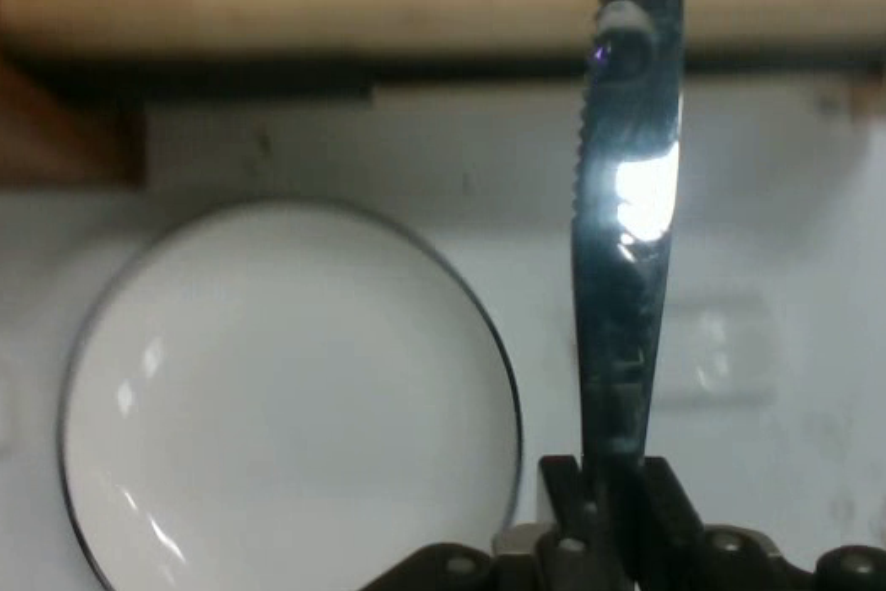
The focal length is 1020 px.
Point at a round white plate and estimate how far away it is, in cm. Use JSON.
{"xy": [291, 407], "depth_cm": 40.9}
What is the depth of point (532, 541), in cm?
14.9
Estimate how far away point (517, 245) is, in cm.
40.9
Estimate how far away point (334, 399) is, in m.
0.408
